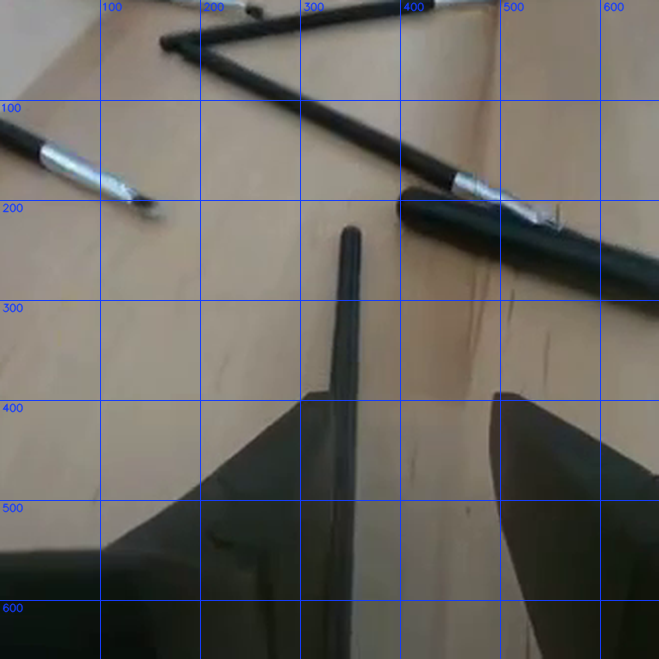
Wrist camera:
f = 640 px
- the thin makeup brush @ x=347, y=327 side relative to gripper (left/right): Left.
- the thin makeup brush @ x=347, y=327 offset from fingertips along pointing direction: 3.5cm.
